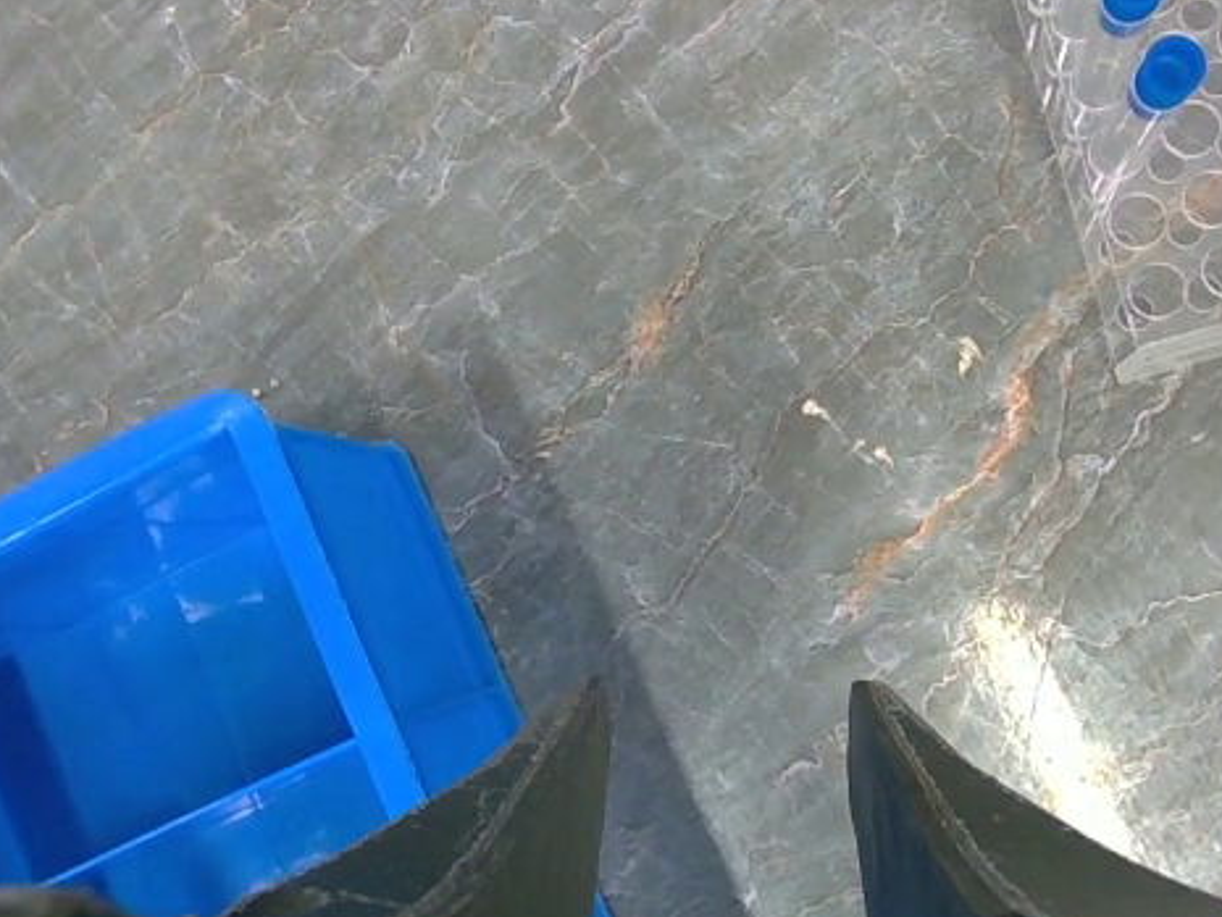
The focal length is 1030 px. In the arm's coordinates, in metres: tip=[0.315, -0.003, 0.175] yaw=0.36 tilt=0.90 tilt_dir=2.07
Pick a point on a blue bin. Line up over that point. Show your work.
Blue bin: pixel (201, 655)
Going straight down, the gripper lands at: (828, 641)
Error right in the picture ≈ -0.206 m
Error up in the picture ≈ -0.003 m
Picture right, in the arm's axes = (cos(yaw), sin(yaw)) = (cos(0.36), sin(0.36)) = (0.936, 0.352)
Picture up, in the arm's axes = (-sin(yaw), cos(yaw)) = (-0.352, 0.936)
Move = error right × picture right + error up × picture up = -0.206 × (0.936, 0.352) + (-0.003) × (-0.352, 0.936) = (-0.192, -0.075) m
Goal = tip + move = (0.315, -0.003) + (-0.192, -0.075) = (0.123, -0.078) m
Length of the move = √((-0.192)² + (-0.075)²) = 0.206 m
Lined up to begin with (within 0.02 m)? 0.206 ≥ 0.02, so no
